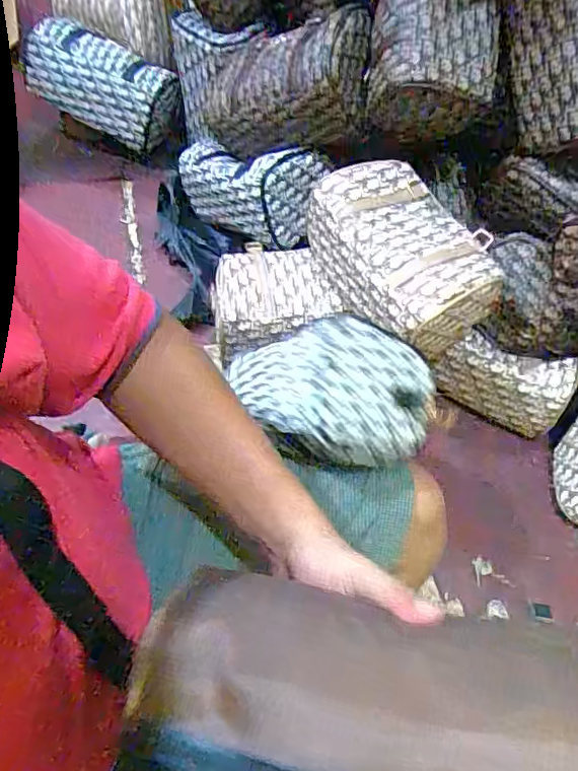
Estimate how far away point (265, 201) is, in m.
0.778
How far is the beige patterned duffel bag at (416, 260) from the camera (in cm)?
69.2
